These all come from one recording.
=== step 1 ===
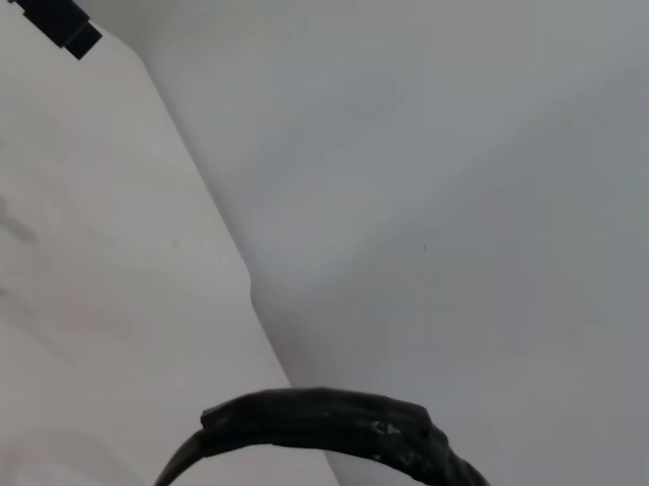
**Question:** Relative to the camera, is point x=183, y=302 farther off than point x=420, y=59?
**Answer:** no

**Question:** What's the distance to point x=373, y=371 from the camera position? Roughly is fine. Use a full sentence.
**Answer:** As far as I can tell, point x=373, y=371 is 52 cm from the camera.

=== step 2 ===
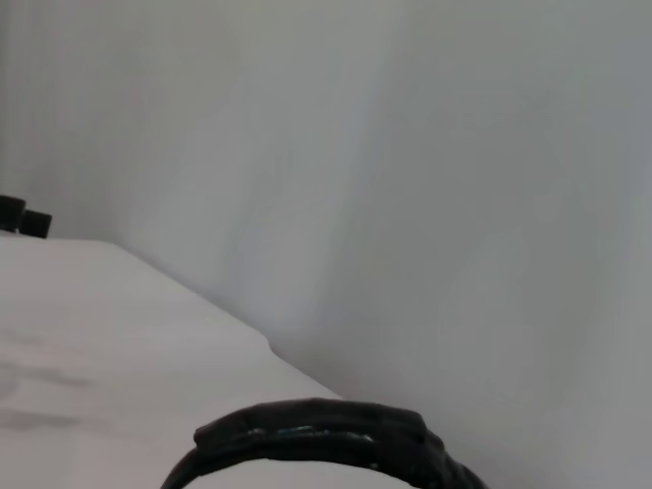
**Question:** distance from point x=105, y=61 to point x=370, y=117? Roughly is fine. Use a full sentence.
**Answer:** Point x=370, y=117 lies at a distance from point x=105, y=61 of about 58 cm.

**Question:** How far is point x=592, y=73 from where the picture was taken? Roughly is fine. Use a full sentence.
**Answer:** Point x=592, y=73 appears at a camera distance of 46 cm.

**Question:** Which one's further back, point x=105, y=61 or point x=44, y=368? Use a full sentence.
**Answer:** Checking point x=105, y=61 against point x=44, y=368, the farther from the camera turns out to be point x=105, y=61.

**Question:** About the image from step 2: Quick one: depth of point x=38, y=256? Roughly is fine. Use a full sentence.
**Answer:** The distance from the camera to point x=38, y=256 is 82 cm.

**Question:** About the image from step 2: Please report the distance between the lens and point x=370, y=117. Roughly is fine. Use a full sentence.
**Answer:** Point x=370, y=117 appears at a camera distance of 62 cm.

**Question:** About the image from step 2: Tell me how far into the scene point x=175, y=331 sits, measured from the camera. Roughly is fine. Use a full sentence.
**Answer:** In camera coordinates, point x=175, y=331 has a depth of 66 cm.

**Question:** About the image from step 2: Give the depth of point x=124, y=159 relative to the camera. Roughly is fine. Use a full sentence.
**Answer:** The distance between the lens and point x=124, y=159 is 97 cm.

